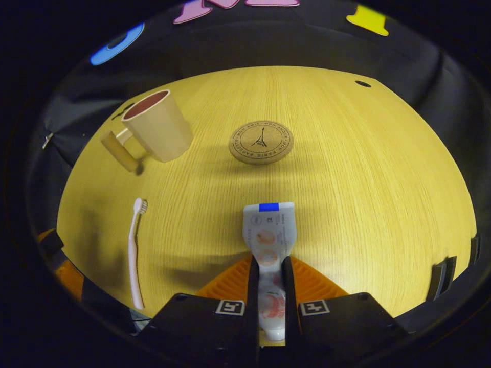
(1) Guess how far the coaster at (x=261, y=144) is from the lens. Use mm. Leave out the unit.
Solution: 225
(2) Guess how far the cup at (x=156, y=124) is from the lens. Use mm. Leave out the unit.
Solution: 154
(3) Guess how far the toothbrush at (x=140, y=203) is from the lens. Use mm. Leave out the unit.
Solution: 174
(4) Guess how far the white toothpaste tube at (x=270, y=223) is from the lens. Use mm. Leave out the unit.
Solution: 140
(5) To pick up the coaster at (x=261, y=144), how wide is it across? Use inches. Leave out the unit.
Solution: 3.7
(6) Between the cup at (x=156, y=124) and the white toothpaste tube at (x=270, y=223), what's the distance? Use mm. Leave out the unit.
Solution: 188
